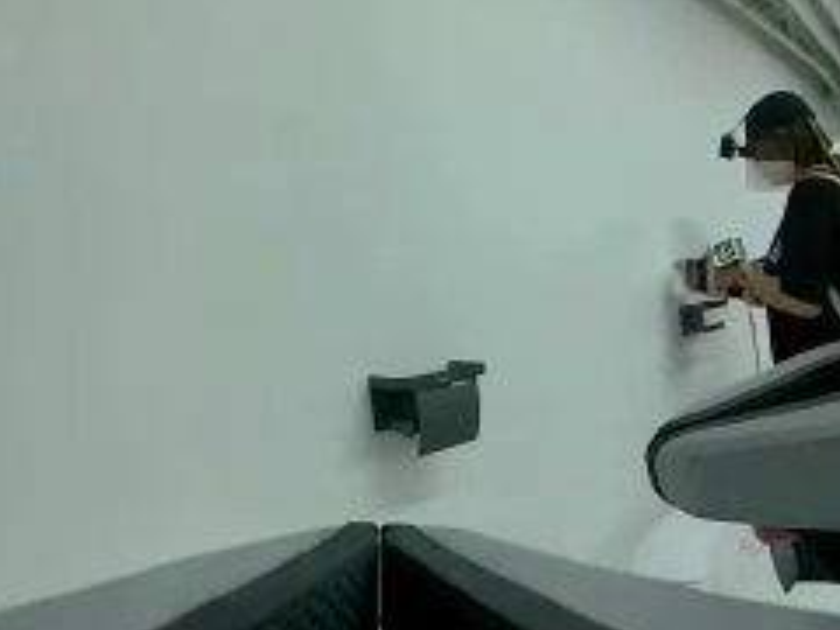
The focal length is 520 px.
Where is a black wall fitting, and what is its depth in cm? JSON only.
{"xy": [432, 404], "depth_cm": 79.8}
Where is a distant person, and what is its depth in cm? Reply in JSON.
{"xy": [817, 257], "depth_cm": 105.8}
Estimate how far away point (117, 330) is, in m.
0.677
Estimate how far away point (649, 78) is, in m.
1.568
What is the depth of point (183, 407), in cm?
70.7
